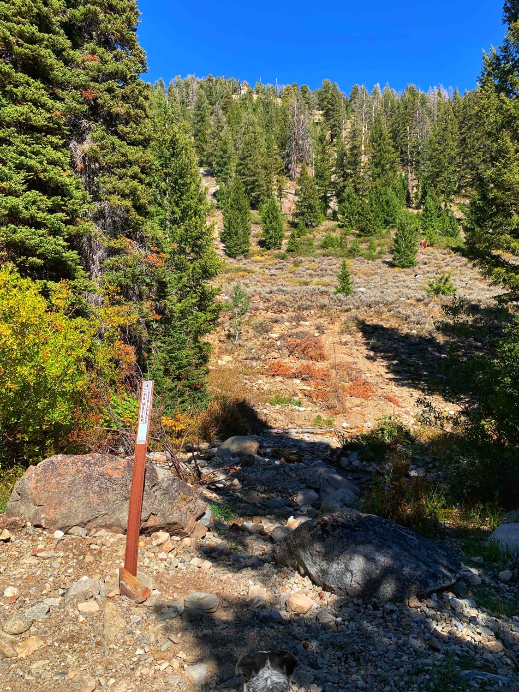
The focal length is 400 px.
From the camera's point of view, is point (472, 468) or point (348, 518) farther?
point (472, 468)

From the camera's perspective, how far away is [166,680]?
3.08 meters

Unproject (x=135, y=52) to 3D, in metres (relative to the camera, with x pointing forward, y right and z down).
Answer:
(12.46, -3.88, -9.21)

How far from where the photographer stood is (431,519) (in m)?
5.93

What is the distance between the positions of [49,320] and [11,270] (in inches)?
132

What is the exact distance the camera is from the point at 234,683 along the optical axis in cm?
302

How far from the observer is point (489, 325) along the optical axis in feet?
63.4

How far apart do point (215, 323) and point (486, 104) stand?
36.1ft

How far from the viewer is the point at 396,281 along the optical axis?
2955cm

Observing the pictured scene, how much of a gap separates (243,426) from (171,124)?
11.5 metres

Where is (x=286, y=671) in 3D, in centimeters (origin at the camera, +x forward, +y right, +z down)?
(289, 20, 237)

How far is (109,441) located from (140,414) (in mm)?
3076

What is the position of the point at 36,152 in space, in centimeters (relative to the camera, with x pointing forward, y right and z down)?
(973, -547, -475)

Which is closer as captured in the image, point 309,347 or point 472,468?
point 472,468

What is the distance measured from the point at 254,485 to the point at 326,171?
2187 inches

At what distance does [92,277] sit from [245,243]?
101ft

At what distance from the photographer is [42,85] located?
32.5ft

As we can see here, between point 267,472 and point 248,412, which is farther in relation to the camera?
point 248,412

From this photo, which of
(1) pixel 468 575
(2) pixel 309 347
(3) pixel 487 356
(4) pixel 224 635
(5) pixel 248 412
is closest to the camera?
(4) pixel 224 635

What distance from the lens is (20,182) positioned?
30.3ft

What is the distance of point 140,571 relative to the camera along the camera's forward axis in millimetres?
4398

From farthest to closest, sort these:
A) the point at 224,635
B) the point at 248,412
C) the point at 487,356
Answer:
the point at 248,412 → the point at 487,356 → the point at 224,635

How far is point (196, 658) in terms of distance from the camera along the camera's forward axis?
331 centimetres
